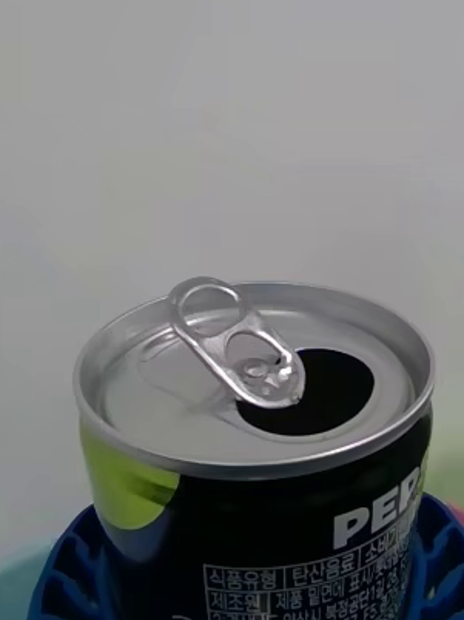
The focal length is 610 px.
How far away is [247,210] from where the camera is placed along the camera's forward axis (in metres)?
0.381

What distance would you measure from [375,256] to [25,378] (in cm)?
25.3

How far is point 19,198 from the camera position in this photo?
12.61 inches

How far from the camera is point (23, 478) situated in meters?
0.340

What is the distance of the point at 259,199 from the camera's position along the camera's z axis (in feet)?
1.260

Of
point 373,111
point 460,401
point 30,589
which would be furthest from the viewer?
point 460,401

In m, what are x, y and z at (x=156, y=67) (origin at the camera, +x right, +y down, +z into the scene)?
(-0.043, -0.140, 0.349)

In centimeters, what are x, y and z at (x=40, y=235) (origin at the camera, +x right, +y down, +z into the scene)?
(-10.1, -4.0, 32.6)

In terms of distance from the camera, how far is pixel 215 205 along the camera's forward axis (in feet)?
1.214

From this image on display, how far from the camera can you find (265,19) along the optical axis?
38.0cm

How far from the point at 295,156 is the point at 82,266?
0.511 feet

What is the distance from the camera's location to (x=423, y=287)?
1.560 feet

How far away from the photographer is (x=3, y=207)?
0.317 m

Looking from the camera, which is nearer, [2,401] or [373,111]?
[2,401]

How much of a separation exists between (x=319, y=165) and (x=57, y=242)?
0.180 metres

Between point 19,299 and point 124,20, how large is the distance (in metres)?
0.166

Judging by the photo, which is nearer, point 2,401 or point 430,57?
point 2,401

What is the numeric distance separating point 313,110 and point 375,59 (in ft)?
0.224

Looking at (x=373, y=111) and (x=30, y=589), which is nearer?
(x=30, y=589)

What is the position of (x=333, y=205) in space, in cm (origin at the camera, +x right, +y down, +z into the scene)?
(7.0, -7.2, 41.2)

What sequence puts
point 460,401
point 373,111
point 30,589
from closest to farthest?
point 30,589 → point 373,111 → point 460,401

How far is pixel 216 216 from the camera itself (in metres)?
0.372

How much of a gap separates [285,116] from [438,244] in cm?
16.9
